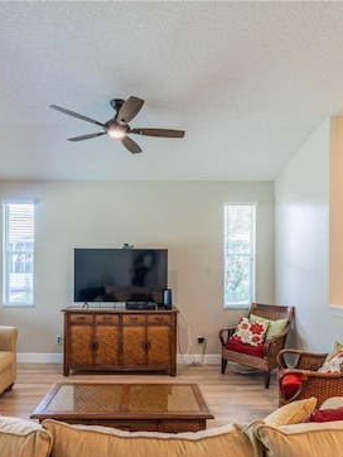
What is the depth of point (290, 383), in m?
2.514
